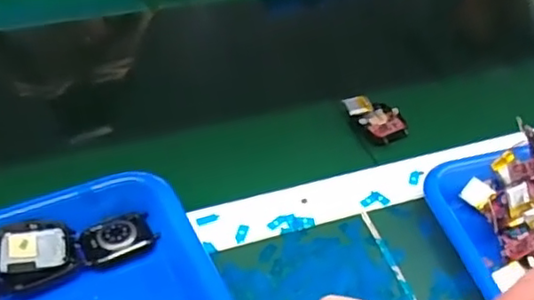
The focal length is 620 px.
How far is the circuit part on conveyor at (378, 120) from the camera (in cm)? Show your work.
Edges: (360, 95), (385, 145)
Physical span: about 4.8 cm
Apparent span = sqrt((385 - 360)^2 + (145 - 95)^2) = 56 px
Depth = focal length * physical span / apparent span = 620 * 4.8 / 56 = 53.1 cm
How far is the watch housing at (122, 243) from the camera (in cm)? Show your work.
Edges: (82, 254), (150, 228)
Physical span: about 4.9 cm
Apparent span = sqrt((150 - 82)^2 + (254 - 228)^2) = 73 px
Depth = focal length * physical span / apparent span = 620 * 4.9 / 73 = 41.6 cm
